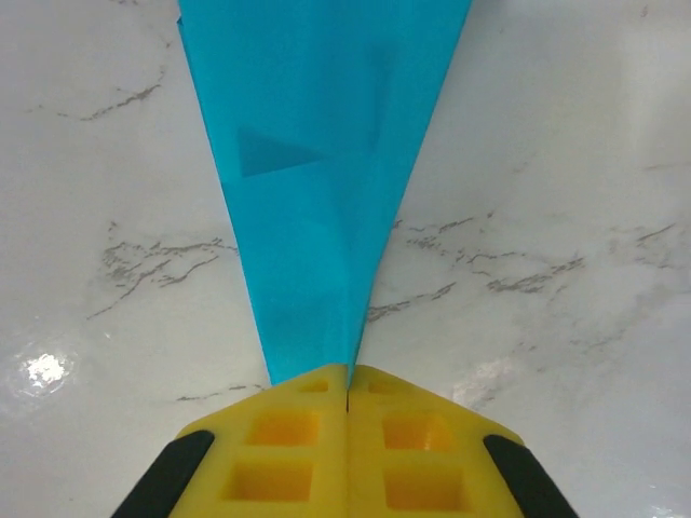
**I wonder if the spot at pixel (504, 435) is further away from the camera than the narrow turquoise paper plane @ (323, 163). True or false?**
False.

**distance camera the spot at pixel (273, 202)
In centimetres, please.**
10.5 centimetres.

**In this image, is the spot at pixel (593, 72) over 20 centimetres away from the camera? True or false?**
False.

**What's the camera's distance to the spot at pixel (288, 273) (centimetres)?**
10.6 centimetres.

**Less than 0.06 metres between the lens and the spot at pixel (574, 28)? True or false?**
False.

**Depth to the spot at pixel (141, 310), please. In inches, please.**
3.9 inches.

